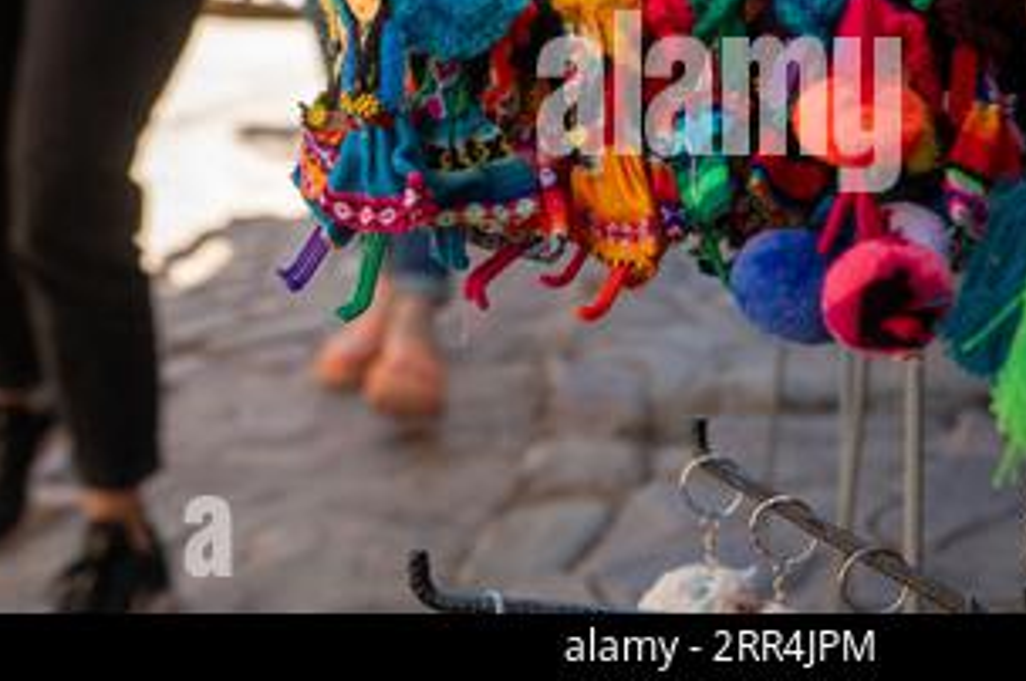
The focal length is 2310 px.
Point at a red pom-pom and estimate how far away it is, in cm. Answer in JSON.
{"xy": [885, 298], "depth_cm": 61.7}
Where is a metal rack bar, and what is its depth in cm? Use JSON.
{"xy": [828, 530], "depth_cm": 78.2}
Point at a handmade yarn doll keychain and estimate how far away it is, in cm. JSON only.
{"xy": [372, 85], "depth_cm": 66.5}
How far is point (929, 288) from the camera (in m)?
0.62
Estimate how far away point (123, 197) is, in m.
1.15
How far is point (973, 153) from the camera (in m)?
0.63
